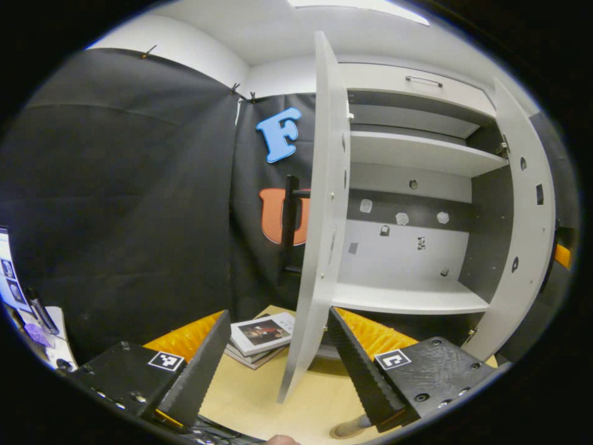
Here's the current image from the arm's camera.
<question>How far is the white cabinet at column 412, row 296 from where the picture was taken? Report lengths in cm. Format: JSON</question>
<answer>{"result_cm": 42.1}</answer>
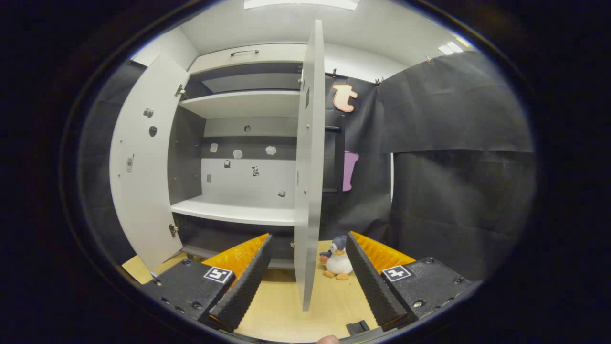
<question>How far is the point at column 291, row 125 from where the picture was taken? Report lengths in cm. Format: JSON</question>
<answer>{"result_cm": 65.0}</answer>
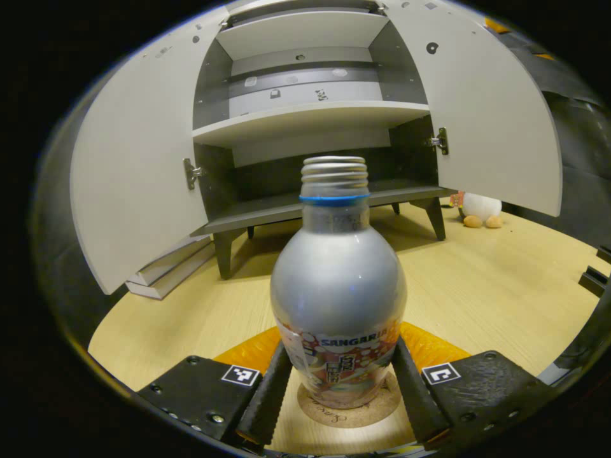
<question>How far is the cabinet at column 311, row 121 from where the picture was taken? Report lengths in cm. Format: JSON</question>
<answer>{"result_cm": 34.0}</answer>
